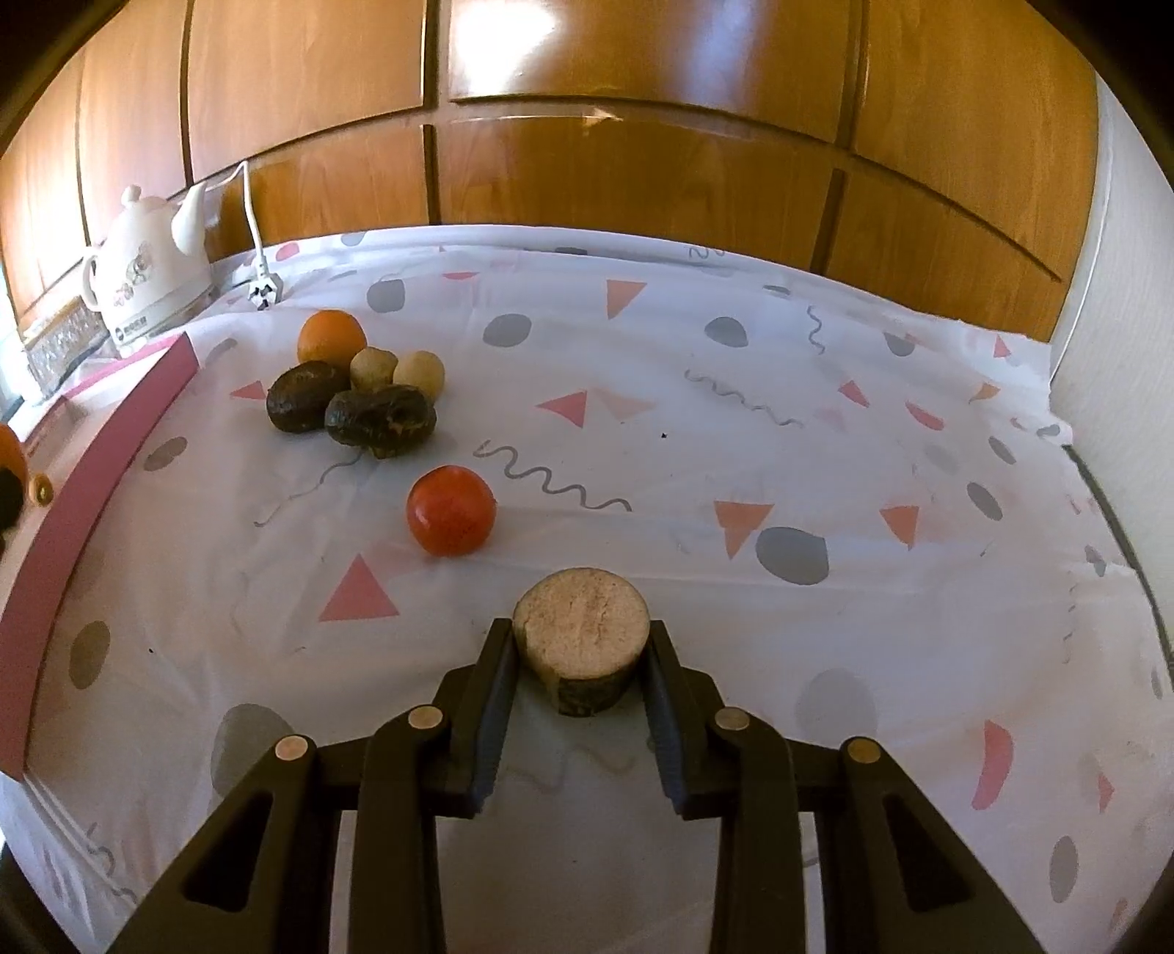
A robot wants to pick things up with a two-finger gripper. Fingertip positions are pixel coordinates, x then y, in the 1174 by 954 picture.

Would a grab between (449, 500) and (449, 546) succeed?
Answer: No

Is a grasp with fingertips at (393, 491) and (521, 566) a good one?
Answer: Yes

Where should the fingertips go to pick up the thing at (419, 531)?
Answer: [[378, 539], [526, 508]]

